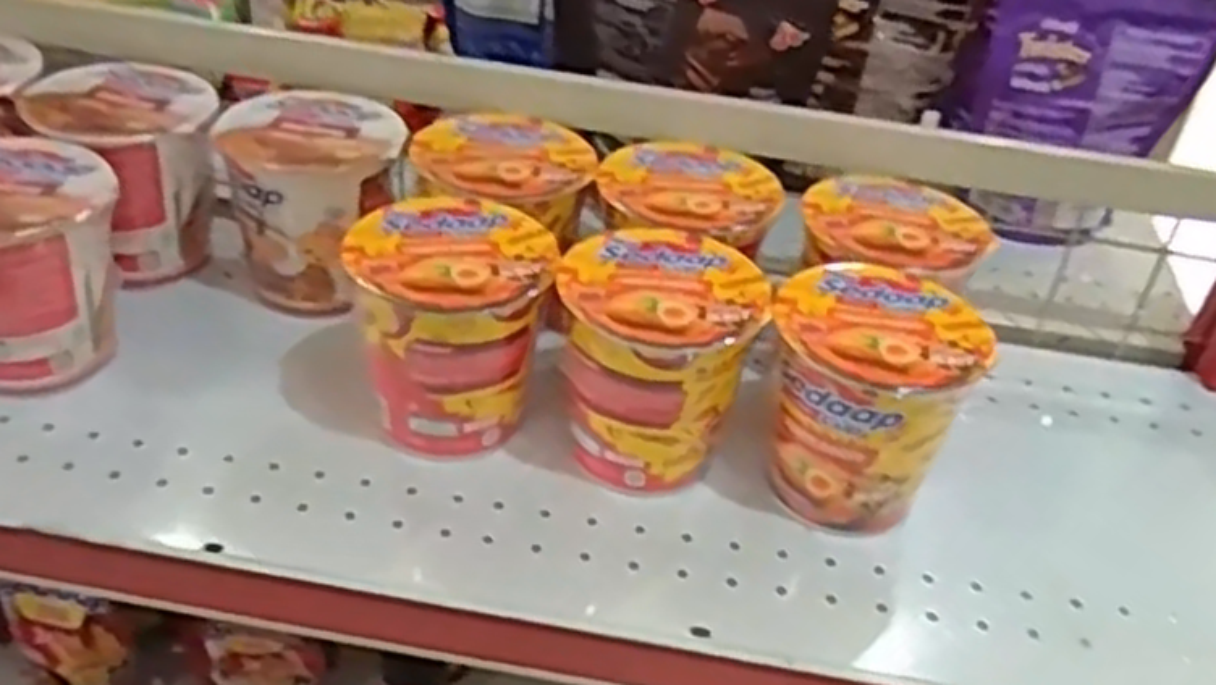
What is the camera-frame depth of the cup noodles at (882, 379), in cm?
60.8
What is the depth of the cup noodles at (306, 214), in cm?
72.2
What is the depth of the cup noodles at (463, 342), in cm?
62.4
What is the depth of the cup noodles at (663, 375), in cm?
61.9
